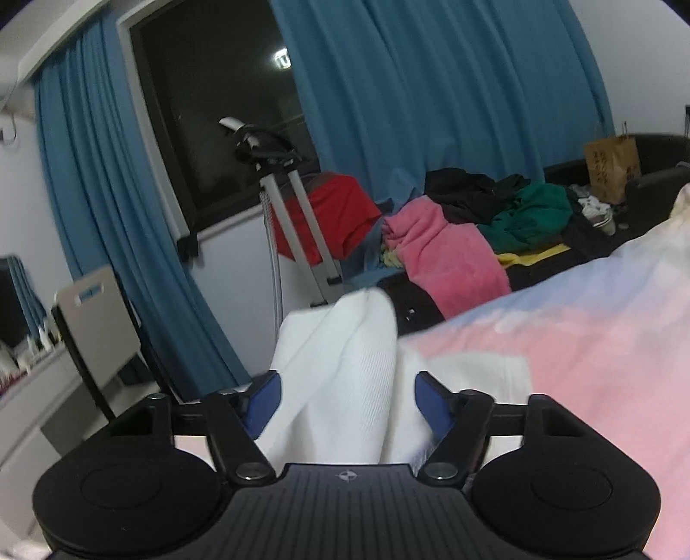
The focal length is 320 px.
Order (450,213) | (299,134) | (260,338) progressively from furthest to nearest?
(260,338) → (299,134) → (450,213)

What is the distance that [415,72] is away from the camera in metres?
1.23

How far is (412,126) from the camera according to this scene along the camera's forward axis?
1.29 m

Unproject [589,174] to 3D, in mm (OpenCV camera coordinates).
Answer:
(1154, -597, 1088)

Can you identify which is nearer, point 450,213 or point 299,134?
point 450,213

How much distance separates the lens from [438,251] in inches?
42.20

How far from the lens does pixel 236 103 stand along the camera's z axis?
1.36 meters

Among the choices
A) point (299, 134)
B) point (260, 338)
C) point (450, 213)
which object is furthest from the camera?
point (260, 338)

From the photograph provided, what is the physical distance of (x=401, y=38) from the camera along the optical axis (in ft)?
3.80

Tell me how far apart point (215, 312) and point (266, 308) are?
29.9cm

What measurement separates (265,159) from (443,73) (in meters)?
1.02

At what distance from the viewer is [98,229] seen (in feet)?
4.67

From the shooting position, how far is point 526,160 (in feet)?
4.34

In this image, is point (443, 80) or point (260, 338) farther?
point (260, 338)

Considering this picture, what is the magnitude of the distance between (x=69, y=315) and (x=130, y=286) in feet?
2.43

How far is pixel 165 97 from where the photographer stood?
4.352 feet

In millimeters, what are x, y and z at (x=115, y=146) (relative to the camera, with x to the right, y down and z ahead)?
(-1235, -836, 1247)

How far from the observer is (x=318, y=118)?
125.8 centimetres

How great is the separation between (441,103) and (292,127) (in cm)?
73.8

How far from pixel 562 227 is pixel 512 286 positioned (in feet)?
0.99

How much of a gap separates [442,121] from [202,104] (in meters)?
1.25

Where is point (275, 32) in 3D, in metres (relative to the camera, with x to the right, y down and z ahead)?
(-0.361, -1.400, 1.199)
